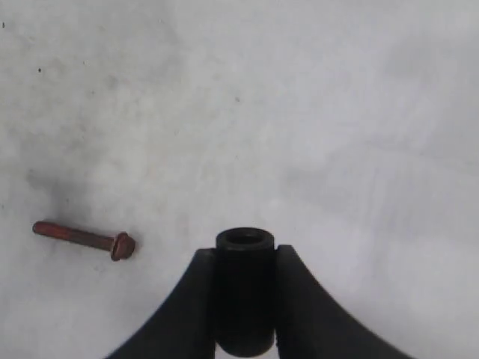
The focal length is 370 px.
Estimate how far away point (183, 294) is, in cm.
8.9
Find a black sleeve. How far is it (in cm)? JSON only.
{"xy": [245, 298], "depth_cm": 10.2}
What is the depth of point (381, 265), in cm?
24.1
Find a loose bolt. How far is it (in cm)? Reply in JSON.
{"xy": [83, 238], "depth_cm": 25.3}
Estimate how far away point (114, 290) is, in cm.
25.6
